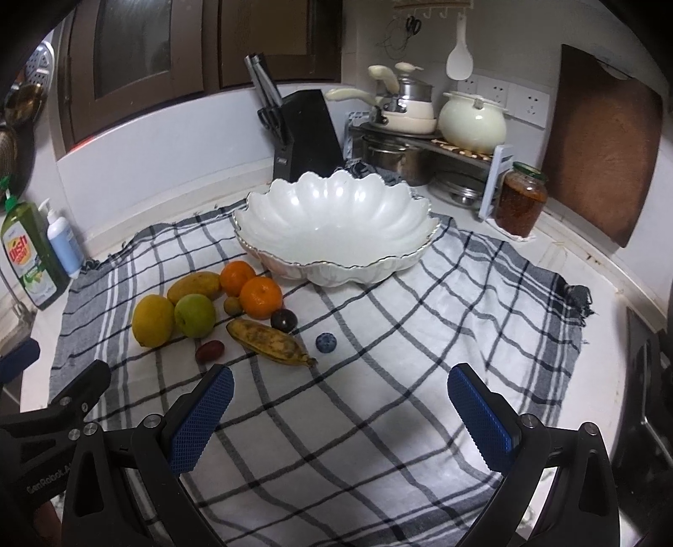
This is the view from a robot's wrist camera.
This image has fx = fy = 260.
the banana seen at (269, 339) depth:
236 millimetres
more remote of the dark plum seen at (284, 319) and the point at (539, 304):
the point at (539, 304)
relative depth the point at (428, 192) wrt the point at (319, 244):
193 millimetres
the white scalloped bowl seen at (336, 202) depth (from camera):
452 millimetres
extra depth of the point at (437, 99) over the lone blueberry seen at (326, 342):
294 millimetres
distance camera to the point at (363, 251):
376 millimetres
